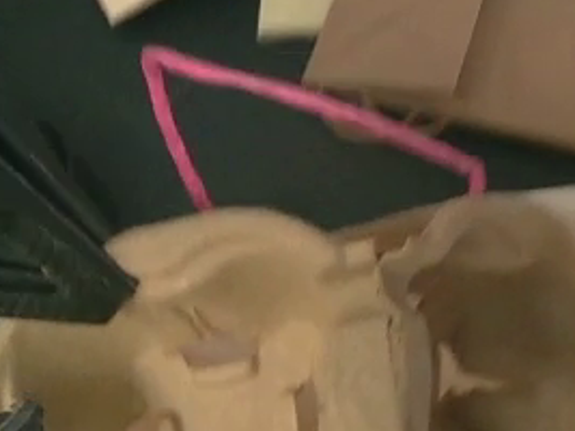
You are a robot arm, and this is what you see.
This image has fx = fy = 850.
How far from the camera would you say the point at x=306, y=315 is in inches?

Around 9.1 inches

Looking at this photo, is the point at x=309, y=214 or the point at x=128, y=300 farther from where the picture was taken?

The point at x=309, y=214

Depth to the point at x=184, y=274, please. (in inches)

Around 8.7 inches

